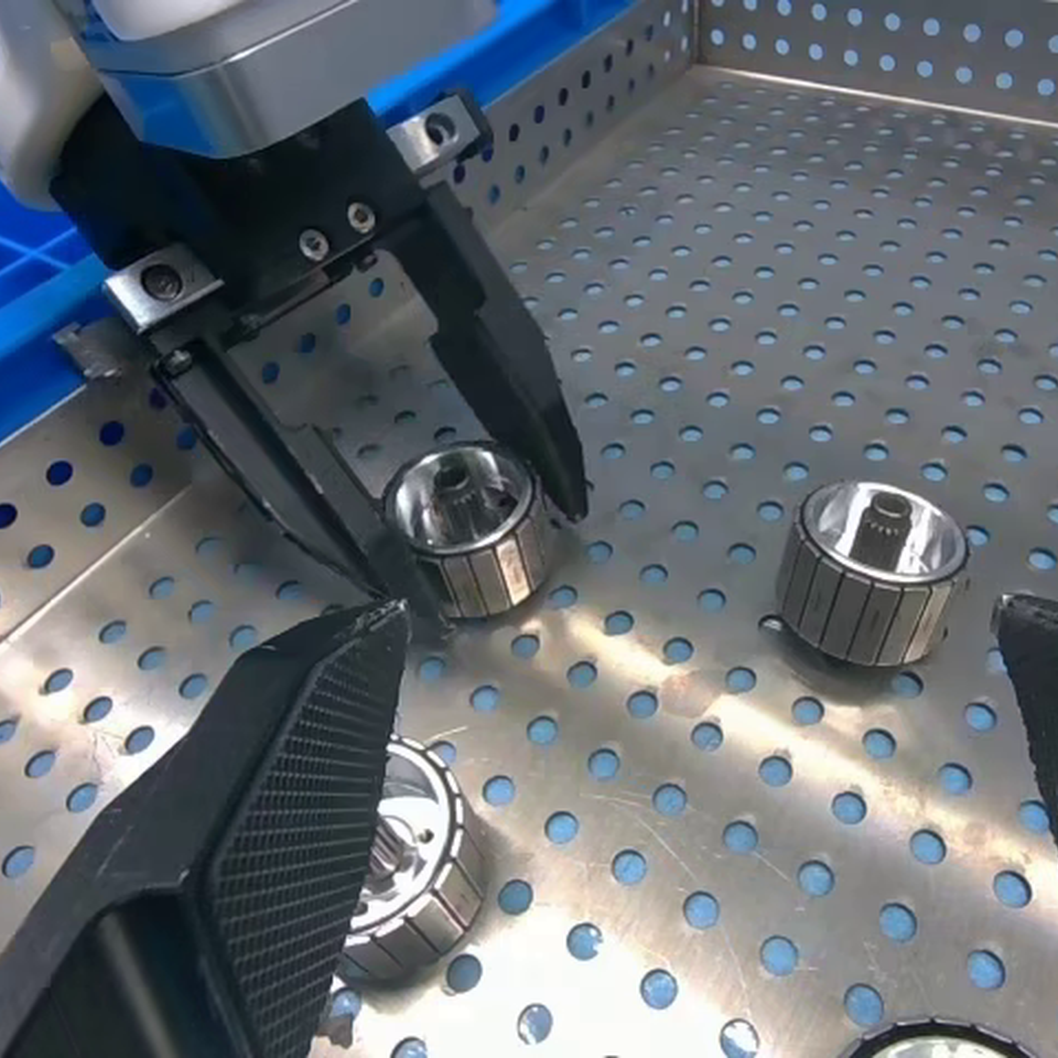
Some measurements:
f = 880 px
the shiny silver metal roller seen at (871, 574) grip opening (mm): 36
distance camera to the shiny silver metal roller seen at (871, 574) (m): 0.180
